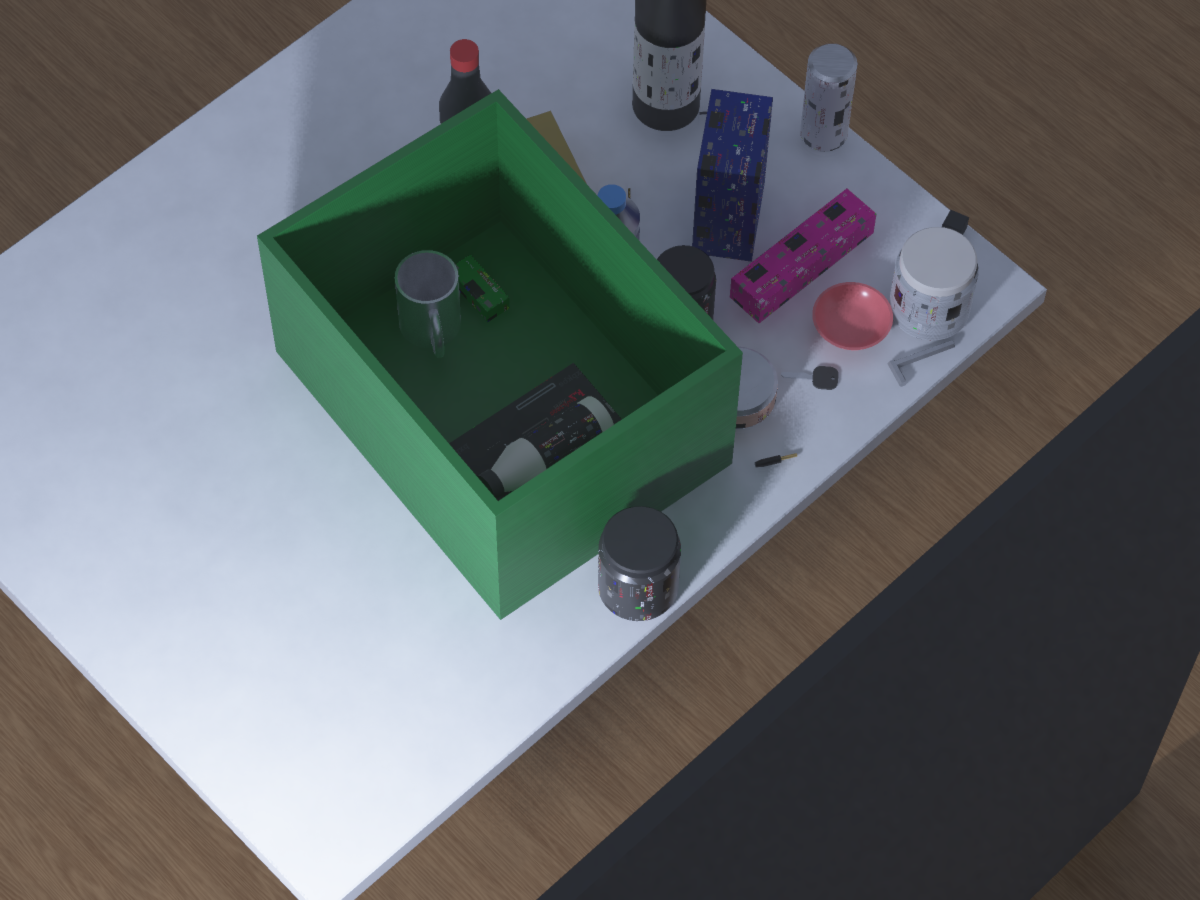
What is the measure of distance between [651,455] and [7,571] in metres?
0.669

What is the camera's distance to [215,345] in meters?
3.111

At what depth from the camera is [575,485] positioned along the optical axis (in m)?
2.828

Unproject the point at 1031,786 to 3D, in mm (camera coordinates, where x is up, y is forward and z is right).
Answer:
(-371, 3225, 476)

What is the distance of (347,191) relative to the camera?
2.944 m

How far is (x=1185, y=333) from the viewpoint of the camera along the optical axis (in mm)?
2456

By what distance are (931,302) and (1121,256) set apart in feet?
4.055

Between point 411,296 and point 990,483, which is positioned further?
point 990,483

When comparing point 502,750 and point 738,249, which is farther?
point 738,249

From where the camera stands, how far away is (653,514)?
2893 millimetres

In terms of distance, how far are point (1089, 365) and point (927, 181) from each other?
37.8 cm

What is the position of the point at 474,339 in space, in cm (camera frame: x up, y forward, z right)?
(11.8, 311.4, -13.4)

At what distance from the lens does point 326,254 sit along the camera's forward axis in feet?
9.863

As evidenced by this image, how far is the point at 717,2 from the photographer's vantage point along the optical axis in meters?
4.436

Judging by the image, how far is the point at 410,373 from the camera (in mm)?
3092

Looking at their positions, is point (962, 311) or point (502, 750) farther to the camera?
point (962, 311)

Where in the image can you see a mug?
[428,300]

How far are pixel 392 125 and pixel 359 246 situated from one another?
0.266 metres

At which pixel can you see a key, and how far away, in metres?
[817, 377], 3.094 metres
